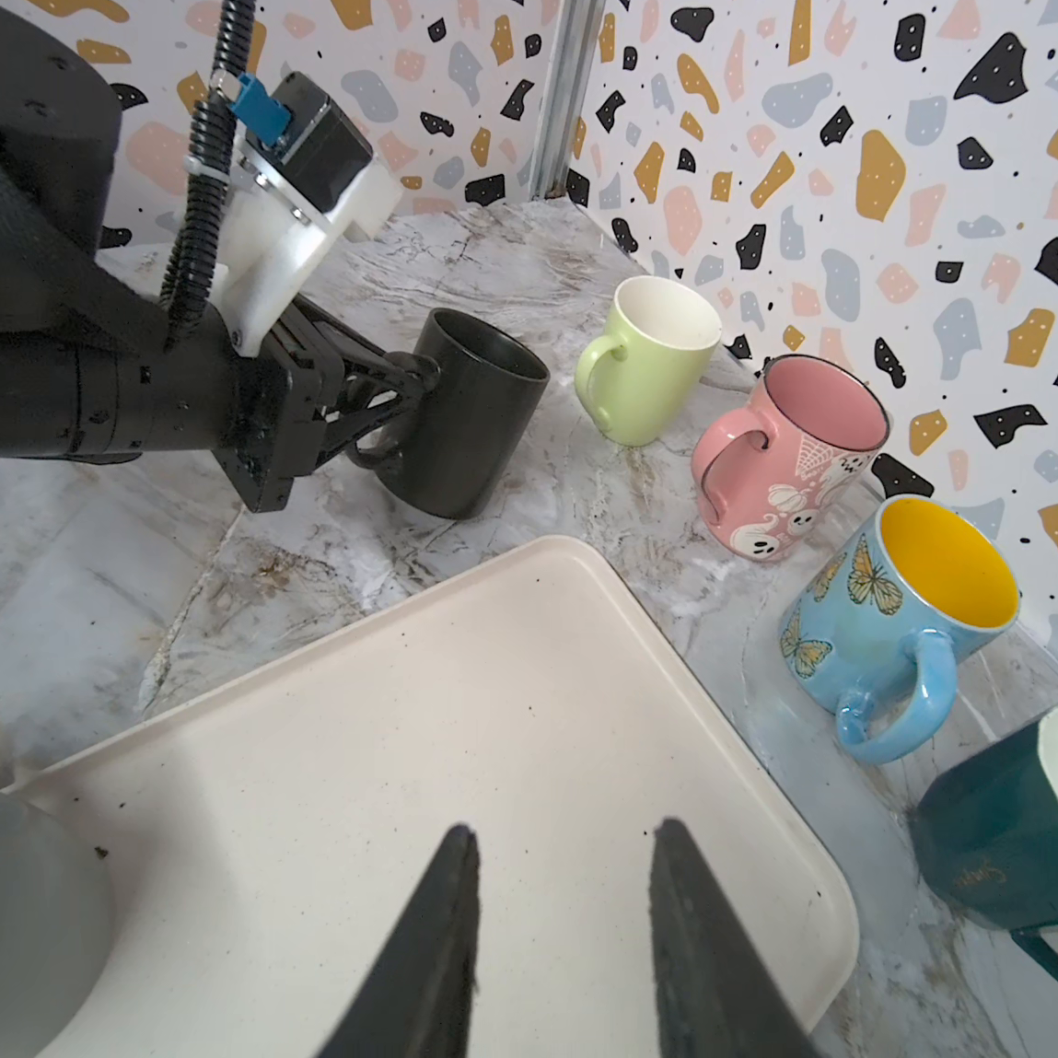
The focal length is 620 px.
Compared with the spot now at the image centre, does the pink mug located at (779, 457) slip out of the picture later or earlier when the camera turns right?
Later
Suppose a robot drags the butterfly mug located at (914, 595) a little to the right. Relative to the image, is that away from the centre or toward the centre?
Away from the centre
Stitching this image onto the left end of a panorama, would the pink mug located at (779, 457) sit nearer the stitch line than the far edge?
Yes
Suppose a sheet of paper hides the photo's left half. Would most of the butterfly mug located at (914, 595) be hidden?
No
